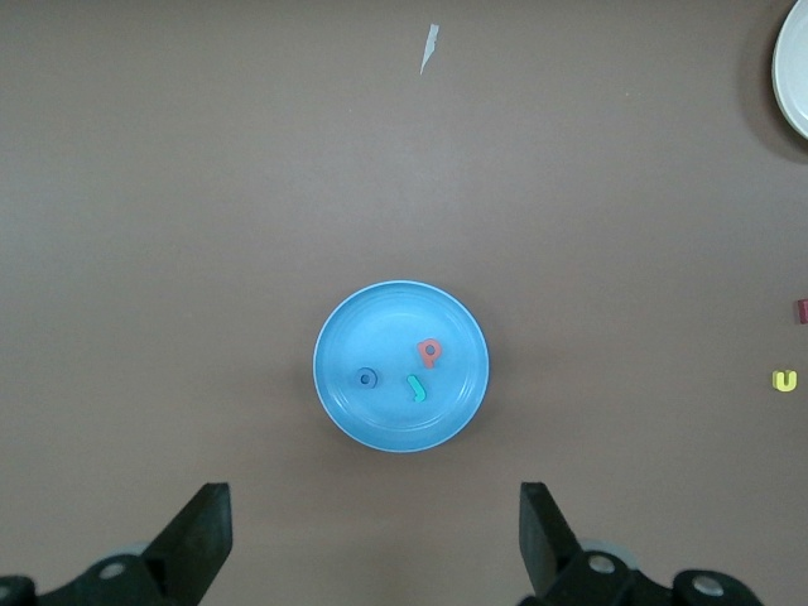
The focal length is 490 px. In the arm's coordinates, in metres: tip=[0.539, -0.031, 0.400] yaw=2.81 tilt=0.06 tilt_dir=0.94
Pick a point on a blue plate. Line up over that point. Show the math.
Blue plate: at (393, 322)
Spot straight below the gripper: (405, 313)
Error right in the picture ≈ -0.014 m
Error up in the picture ≈ -0.010 m
Picture right, in the arm's axes = (cos(yaw), sin(yaw)) = (cos(2.81), sin(2.81)) = (-0.946, 0.326)
Picture up, in the arm's axes = (-sin(yaw), cos(yaw)) = (-0.326, -0.946)
Move = error right × picture right + error up × picture up = -0.014 × (-0.946, 0.326) + (-0.010) × (-0.326, -0.946) = (0.017, 0.005) m
New position = tip + move = (0.539, -0.031) + (0.017, 0.005) = (0.556, -0.026) m
Length of the move = √(0.017² + 0.005²) = 0.018 m
Lined up to begin with (within 0.02 m)? 0.018 < 0.02, so yes
